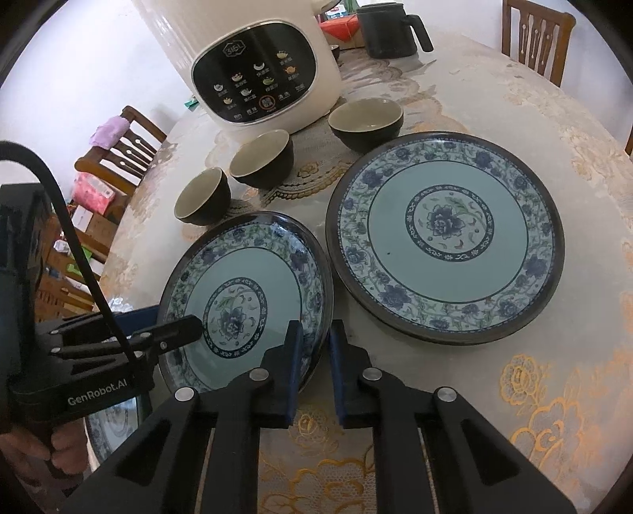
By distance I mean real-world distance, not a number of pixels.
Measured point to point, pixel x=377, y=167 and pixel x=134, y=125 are one hundred sixteen centimetres apart.
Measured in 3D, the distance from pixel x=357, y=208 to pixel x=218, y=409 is thirteen centimetres.
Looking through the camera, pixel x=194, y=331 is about fifteen centimetres away.
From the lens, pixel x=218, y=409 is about six centimetres away.
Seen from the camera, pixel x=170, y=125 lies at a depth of ninety-seven centimetres.
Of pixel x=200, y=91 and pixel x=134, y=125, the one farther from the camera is pixel x=134, y=125.
